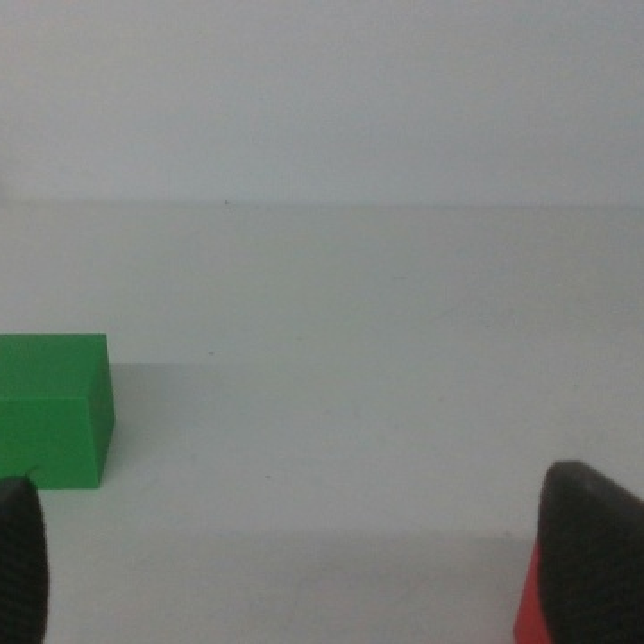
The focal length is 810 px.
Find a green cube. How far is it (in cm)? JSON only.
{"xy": [42, 410], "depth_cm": 34.1}
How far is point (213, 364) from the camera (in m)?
0.45
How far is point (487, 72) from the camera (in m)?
0.58
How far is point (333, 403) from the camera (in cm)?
42.2
